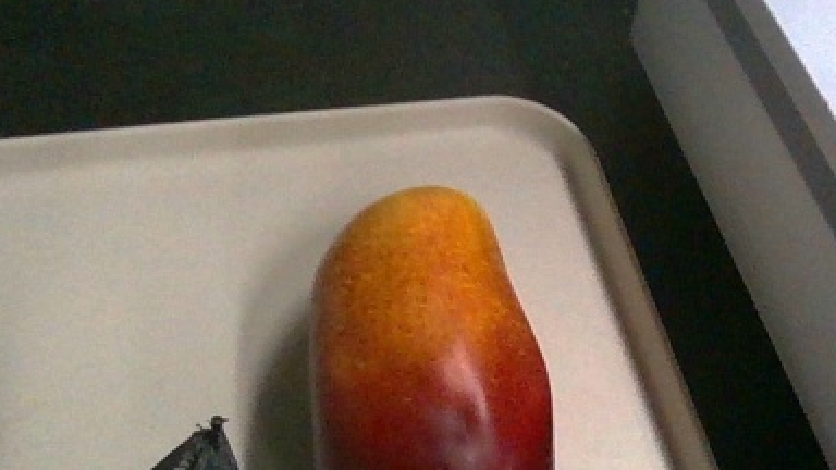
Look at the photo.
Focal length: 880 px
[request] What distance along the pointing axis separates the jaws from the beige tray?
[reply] 14.5 centimetres.
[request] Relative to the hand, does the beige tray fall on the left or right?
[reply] Left.
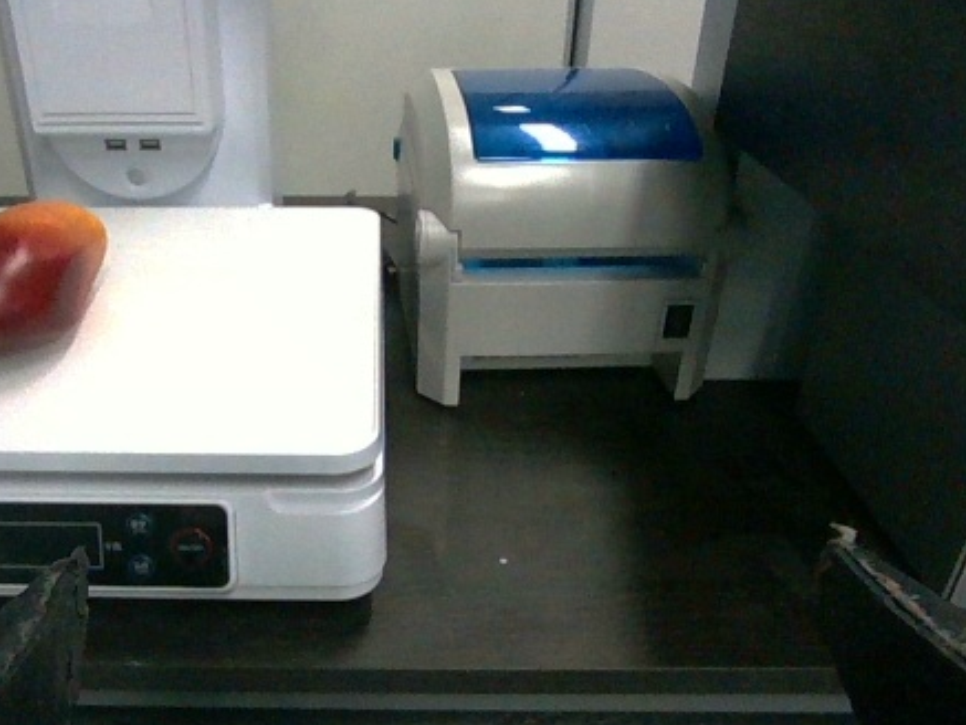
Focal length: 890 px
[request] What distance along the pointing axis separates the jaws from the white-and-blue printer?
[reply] 38.8 centimetres.
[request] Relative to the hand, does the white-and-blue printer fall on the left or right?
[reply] Right.
